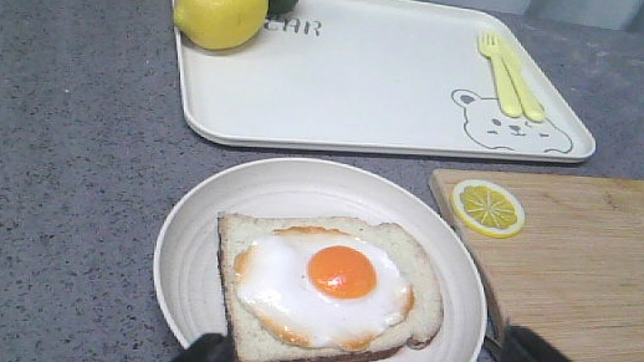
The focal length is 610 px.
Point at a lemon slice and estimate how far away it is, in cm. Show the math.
Position in the image: (483, 204)
Edges: (452, 190), (522, 226)
Size in the image = sqrt((522 - 452)**2 + (226 - 190)**2) = 79 px
True size ~ 5.7 cm
Distance from the camera = focal length * true size / size in the image = 610 * 5.7 / 79 = 44.0 cm
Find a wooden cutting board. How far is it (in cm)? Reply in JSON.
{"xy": [616, 271], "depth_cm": 44.5}
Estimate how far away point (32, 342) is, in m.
0.31
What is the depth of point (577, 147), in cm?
56.8
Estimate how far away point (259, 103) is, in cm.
49.0
